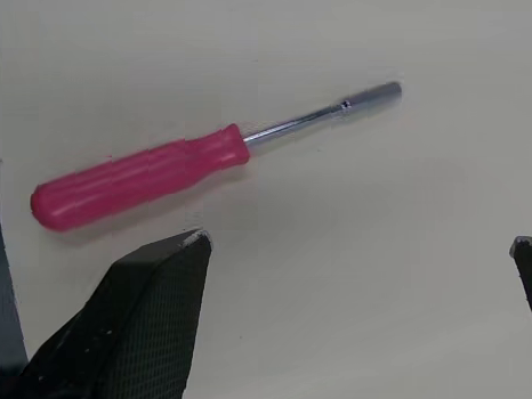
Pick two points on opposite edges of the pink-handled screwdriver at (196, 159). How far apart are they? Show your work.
True size ≈ 16.5 cm
Endpoints: (33, 214), (401, 91)
Size in the image = √((401 - 33)² + (214 - 91)²) = 388 px
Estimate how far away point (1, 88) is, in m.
0.174
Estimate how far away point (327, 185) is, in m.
0.211
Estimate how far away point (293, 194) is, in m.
0.205
